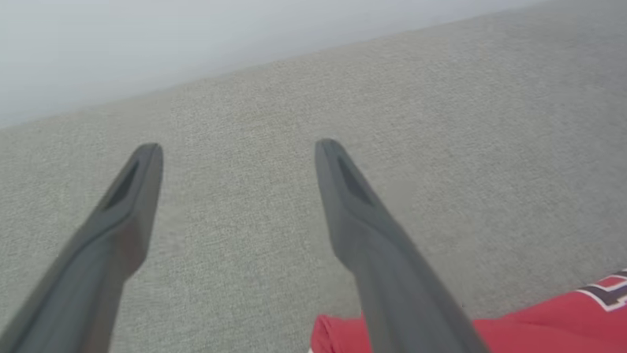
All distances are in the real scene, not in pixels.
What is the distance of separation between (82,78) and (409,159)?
49.3 centimetres

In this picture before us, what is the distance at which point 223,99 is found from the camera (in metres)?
0.383

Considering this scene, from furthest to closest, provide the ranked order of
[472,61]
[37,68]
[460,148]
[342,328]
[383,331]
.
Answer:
1. [37,68]
2. [472,61]
3. [460,148]
4. [342,328]
5. [383,331]

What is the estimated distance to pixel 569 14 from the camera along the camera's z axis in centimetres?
47.0

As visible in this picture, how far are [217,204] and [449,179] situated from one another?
167mm

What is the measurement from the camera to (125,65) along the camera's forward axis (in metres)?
0.536

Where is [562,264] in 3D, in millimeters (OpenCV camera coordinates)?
(145, 50, 250)

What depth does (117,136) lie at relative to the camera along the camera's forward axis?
0.350m

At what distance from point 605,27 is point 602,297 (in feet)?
1.176

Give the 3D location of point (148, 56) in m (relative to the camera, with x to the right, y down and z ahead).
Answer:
(-0.245, -0.178, 0.537)

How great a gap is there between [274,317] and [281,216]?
6.9 centimetres

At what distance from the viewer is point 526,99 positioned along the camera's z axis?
35.0 cm

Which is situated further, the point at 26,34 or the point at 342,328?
the point at 26,34

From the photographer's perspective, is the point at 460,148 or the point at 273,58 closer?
the point at 460,148

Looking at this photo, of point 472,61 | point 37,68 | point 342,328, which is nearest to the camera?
point 342,328

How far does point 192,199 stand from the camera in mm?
287

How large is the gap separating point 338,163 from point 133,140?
30.2 centimetres

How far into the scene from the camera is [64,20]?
0.465m

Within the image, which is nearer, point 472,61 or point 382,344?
point 382,344

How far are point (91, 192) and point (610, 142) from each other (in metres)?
0.403

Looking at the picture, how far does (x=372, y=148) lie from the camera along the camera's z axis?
31.6 cm

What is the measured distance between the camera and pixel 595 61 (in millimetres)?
385

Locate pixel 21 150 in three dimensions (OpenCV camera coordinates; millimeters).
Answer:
(-291, -23, 349)
